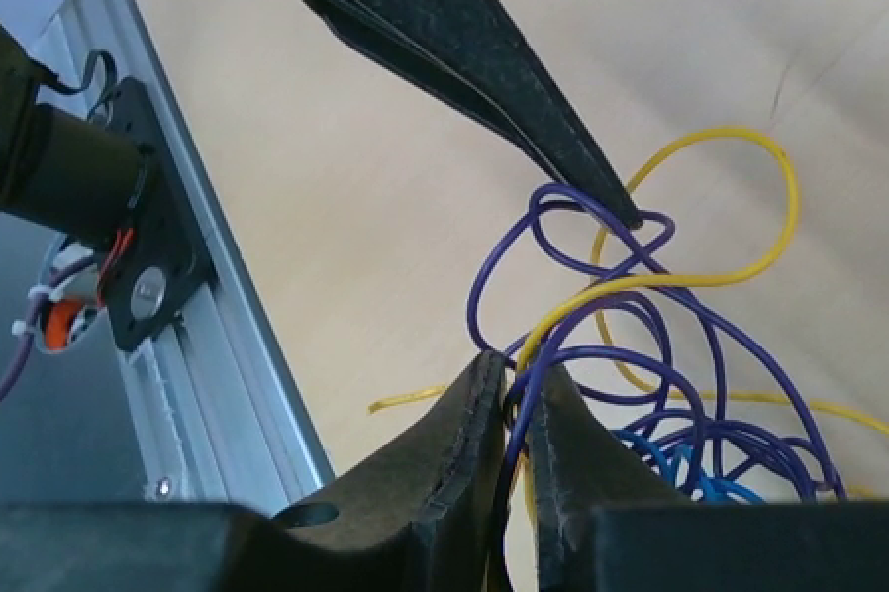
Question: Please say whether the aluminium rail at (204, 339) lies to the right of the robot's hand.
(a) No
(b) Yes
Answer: (a) No

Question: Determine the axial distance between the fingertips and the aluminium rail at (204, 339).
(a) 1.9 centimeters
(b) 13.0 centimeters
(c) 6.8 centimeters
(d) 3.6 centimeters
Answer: (b) 13.0 centimeters

